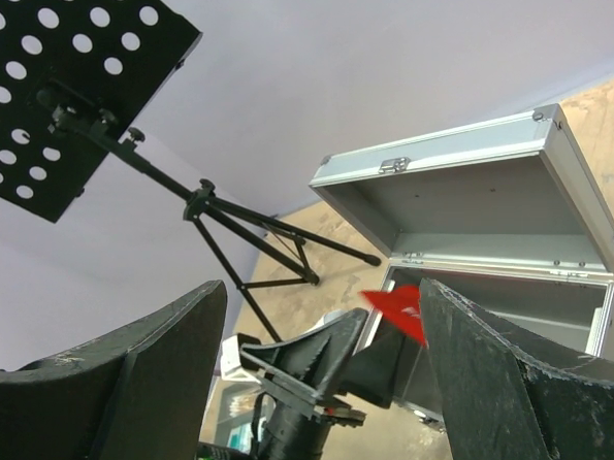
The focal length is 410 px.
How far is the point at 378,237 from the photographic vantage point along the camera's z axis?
1.654 ft

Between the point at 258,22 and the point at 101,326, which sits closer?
the point at 258,22

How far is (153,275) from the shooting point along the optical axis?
915mm

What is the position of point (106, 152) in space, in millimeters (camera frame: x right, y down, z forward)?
(-309, -120, 640)

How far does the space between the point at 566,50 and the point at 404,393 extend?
1.809 ft

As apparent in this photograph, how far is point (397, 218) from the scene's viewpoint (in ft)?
1.613

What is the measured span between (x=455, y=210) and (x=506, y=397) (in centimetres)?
36.4

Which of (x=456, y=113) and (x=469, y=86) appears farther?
(x=456, y=113)

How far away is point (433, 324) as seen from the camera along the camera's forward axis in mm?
127

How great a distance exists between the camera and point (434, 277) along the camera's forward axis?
1.594 feet

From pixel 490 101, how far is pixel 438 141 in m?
0.445

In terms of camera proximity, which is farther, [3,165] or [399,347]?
[3,165]

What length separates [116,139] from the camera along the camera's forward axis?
0.608 metres

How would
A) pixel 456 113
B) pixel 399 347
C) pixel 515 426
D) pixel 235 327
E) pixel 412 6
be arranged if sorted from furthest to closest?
pixel 235 327
pixel 456 113
pixel 412 6
pixel 399 347
pixel 515 426

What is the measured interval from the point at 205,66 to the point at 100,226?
1.303 feet

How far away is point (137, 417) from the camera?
8.1 centimetres

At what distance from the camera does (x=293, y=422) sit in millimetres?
356

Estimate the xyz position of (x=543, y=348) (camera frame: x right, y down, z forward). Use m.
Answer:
(0.049, 0.024, 0.080)

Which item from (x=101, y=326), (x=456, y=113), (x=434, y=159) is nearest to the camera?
(x=434, y=159)

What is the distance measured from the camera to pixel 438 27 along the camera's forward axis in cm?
61.6

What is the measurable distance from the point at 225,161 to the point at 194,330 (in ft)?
3.070

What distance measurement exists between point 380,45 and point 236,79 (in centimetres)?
29.2

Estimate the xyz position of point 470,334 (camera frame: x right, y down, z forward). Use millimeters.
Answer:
(39, 25, 95)
